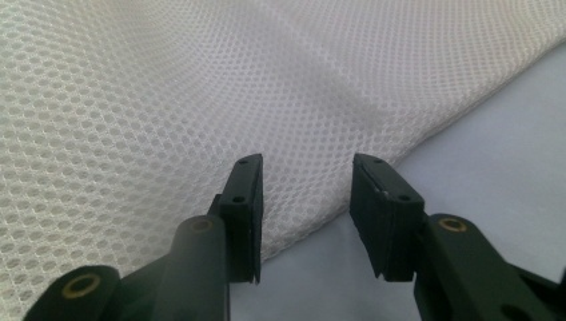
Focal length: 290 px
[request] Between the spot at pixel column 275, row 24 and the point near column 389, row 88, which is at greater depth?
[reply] The spot at pixel column 275, row 24 is more distant.
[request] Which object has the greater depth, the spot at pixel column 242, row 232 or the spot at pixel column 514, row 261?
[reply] The spot at pixel column 514, row 261, by depth.
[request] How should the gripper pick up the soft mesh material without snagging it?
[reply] Pinch it gently near its edge and lift slowly so the mesh doesn't catch or stretch.
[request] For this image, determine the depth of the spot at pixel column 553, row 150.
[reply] Its depth is about 5.1 inches.
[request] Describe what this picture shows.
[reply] Two dark gripper fingers are held open in front of a piece of off-white mesh fabric with a folded-looking edge, against a smooth pale bluish-grey surface.
